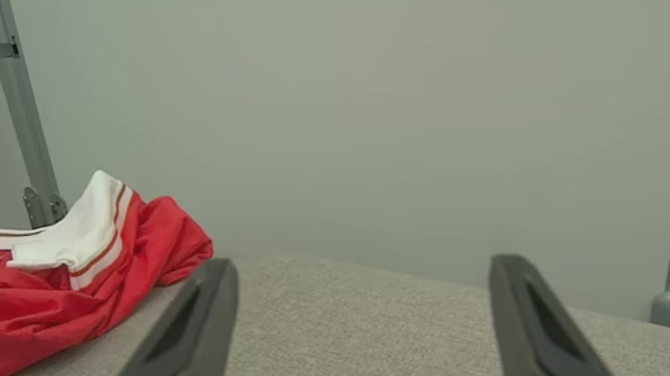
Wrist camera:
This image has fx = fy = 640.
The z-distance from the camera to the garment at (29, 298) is 390 millimeters.
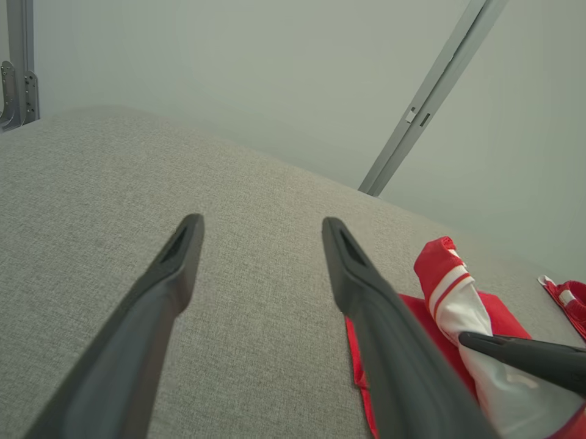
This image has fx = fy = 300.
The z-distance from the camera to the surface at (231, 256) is 268 millimeters.
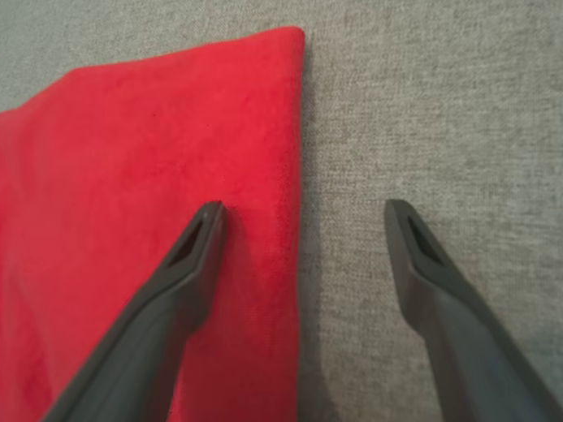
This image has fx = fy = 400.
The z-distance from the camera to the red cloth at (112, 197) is 147 millimeters.
